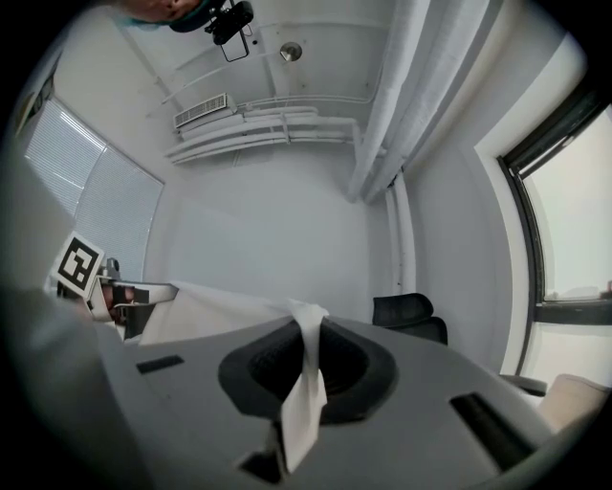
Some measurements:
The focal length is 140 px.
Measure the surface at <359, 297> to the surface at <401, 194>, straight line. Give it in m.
1.057m
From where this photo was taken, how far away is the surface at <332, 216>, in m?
1.618m
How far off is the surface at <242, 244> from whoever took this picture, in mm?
1612mm
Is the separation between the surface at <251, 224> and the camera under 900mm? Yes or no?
no
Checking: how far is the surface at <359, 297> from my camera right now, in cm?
140.8cm
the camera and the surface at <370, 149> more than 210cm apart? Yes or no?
no
